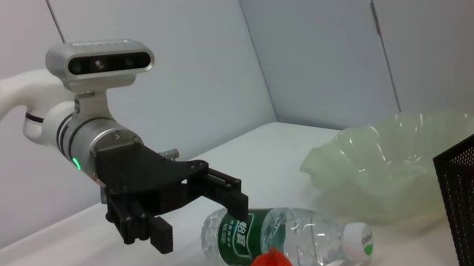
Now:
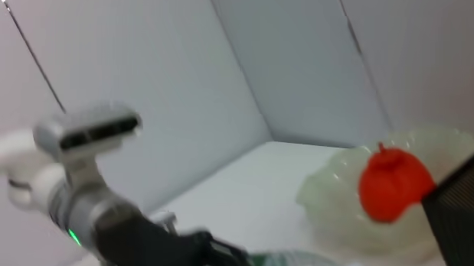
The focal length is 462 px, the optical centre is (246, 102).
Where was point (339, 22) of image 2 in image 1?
[360, 1]
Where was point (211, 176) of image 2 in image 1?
[214, 149]
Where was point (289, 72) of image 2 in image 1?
[303, 51]
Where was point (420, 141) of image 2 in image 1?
[429, 123]
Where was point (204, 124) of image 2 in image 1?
[211, 98]
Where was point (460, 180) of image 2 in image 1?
[473, 144]
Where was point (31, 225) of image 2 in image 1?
[33, 176]
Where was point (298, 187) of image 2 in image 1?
[301, 163]
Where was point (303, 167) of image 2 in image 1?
[307, 146]
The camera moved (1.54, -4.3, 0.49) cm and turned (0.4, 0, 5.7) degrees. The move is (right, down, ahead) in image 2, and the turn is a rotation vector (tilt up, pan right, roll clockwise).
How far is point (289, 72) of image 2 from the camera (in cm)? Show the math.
Match in image 1: (303, 51)
Lens distortion: small
Without the rotation = (303, 51) rotated by (-0.4, 0, -5.7) degrees = (298, 49)
Disparity in y = 49 - 72 = -23 px
Pixels from centre = 49 - 102 = -53 px
Depth = (focal length · move down - pixels from centre · move ahead) / disparity = (462 · (-4.3) - (-53) · 0.49) / (-23) = (-1986.6 - (-25.97)) / (-23) = -1960.63 / (-23) = 85.2 cm
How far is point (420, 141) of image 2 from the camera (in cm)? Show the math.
Match in image 1: (429, 123)
Lens distortion: small
Without the rotation = (429, 123) rotated by (-0.4, 0, -5.7) degrees = (430, 108)
Disparity in y = 108 - 141 = -33 px
Pixels from centre = 108 - 102 = 6 px
Depth = (focal length · move down - pixels from centre · move ahead) / disparity = (462 · (-4.3) - 6 · 0.49) / (-33) = (-1986.6 - 2.94) / (-33) = -1989.54 / (-33) = 60.3 cm
